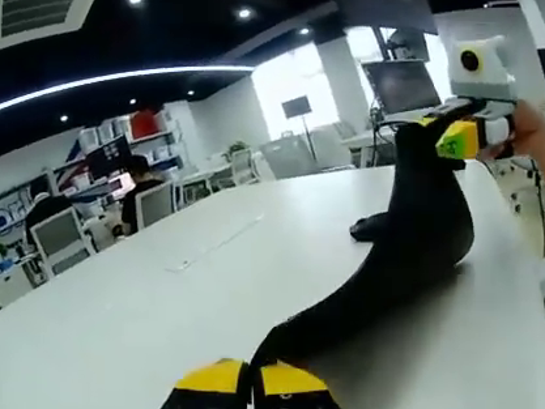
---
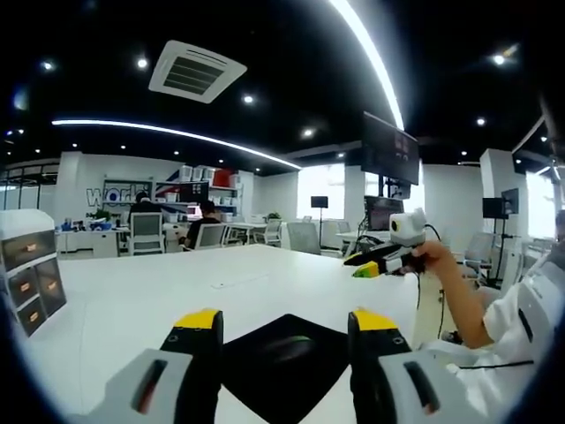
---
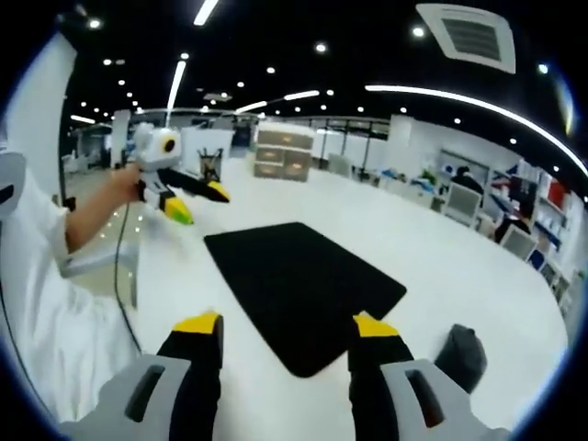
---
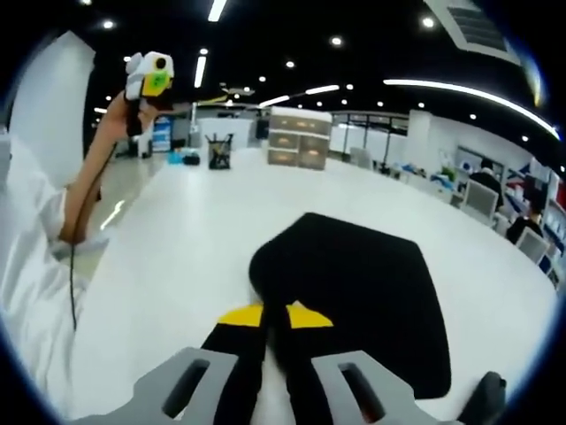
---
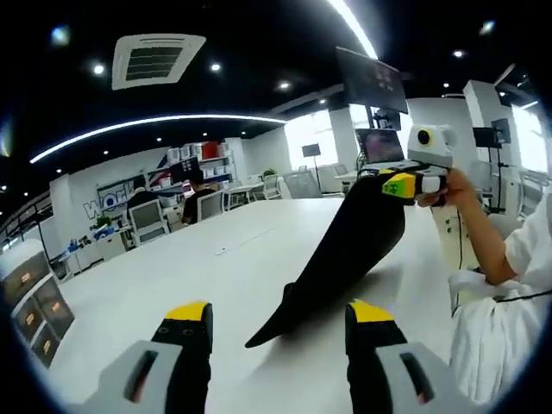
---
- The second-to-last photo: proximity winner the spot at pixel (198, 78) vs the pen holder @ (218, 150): the pen holder @ (218, 150)
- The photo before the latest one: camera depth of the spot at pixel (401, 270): 17.2 cm
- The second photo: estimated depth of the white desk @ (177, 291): 48.0 cm
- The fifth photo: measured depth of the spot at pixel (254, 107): 406.2 cm
